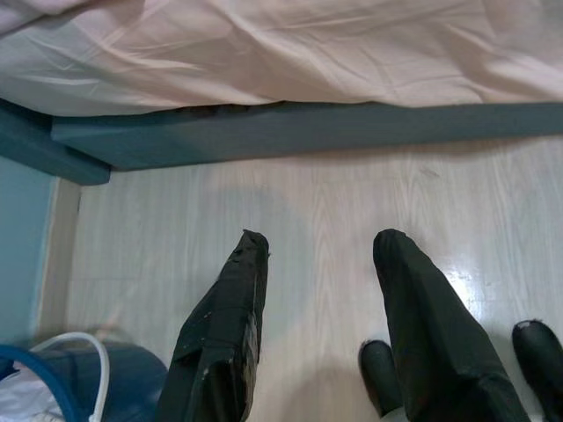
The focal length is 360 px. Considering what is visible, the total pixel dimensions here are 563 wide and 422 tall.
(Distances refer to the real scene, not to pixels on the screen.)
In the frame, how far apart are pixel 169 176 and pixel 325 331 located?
45.2cm

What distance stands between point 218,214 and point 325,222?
218mm

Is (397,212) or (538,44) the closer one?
(538,44)

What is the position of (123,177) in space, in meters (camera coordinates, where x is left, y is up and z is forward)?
(0.360, 0.075, 0.782)

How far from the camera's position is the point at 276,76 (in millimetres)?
411

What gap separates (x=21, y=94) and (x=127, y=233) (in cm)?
34.8

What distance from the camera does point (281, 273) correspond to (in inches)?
26.64

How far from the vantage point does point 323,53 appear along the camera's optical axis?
1.229ft

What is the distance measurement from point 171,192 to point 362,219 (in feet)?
1.318

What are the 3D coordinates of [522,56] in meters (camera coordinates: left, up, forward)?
(-0.258, 0.170, 0.389)

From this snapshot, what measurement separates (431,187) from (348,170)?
6.11 inches

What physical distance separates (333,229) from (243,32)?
408 mm

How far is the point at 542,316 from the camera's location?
591mm

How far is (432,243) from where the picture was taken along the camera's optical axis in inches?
25.03

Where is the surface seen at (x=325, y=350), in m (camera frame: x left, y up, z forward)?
(-0.069, -0.247, 0.631)

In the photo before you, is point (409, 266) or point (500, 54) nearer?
point (409, 266)

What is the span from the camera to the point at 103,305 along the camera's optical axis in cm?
72.5

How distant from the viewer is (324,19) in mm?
341

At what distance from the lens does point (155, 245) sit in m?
0.735

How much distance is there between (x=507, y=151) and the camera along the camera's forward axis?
0.659m

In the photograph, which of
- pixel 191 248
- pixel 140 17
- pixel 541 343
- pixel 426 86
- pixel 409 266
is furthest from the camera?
pixel 191 248

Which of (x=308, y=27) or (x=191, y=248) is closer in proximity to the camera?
(x=308, y=27)

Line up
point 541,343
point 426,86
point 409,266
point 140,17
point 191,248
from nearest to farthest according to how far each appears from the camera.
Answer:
1. point 409,266
2. point 140,17
3. point 426,86
4. point 541,343
5. point 191,248
